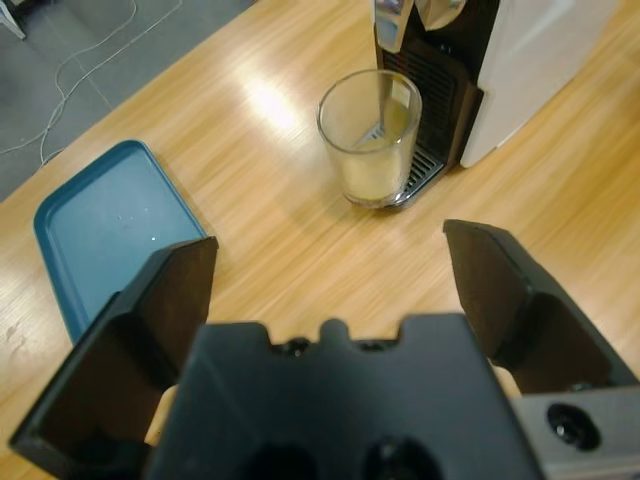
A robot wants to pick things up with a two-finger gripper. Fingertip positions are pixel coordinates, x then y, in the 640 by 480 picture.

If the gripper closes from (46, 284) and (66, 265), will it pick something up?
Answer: Yes

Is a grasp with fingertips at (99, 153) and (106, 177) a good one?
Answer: Yes

